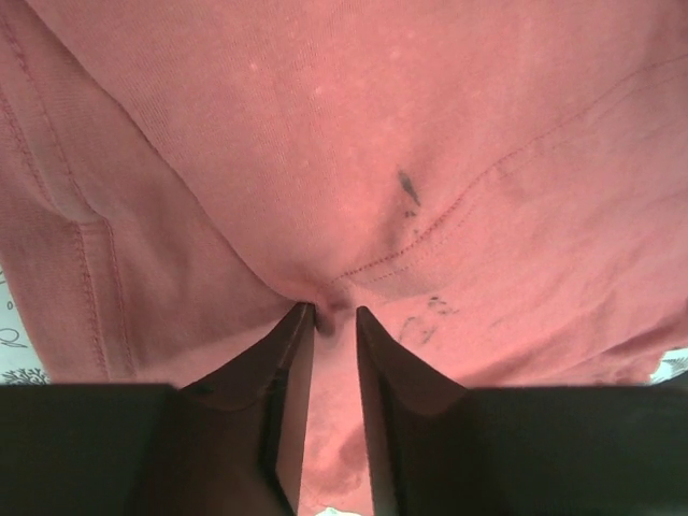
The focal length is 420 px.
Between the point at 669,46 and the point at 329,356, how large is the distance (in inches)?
6.35

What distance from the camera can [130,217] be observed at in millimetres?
115

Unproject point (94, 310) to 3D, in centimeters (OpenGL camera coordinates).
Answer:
(-7.4, -1.5, -12.8)

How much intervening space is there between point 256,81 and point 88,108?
0.040 metres

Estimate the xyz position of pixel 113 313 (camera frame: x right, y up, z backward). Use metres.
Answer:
(-0.070, -0.016, -0.131)

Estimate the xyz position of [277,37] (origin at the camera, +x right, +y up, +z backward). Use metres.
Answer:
(-0.014, 0.055, -0.102)

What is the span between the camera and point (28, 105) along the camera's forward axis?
9.5 cm

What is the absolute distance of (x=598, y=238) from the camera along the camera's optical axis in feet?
0.609

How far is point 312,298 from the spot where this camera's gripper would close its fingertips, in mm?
10

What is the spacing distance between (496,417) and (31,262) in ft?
0.420

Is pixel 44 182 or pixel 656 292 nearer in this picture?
pixel 44 182

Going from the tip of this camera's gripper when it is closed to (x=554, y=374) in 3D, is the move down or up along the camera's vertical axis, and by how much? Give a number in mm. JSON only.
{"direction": "down", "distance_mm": 45}

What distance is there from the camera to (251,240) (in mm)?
131

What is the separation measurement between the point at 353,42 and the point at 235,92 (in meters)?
0.033

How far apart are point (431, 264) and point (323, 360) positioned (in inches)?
2.32

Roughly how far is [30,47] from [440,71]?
3.92 inches

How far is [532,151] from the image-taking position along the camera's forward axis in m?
0.146

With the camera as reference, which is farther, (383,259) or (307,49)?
(383,259)

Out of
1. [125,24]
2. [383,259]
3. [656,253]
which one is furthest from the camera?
[656,253]

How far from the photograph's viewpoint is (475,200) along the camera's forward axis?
0.493ft

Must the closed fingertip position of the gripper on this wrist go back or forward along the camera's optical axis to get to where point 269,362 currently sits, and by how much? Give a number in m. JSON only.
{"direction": "back", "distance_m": 0.058}

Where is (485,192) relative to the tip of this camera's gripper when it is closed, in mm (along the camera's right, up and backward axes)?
(55, 43, -1)

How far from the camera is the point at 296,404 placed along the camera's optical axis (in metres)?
0.083

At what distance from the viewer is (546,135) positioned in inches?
5.66

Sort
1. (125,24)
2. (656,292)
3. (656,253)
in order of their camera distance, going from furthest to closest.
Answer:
1. (656,292)
2. (656,253)
3. (125,24)

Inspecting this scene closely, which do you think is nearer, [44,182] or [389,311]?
[44,182]

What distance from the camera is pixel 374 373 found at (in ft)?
0.292
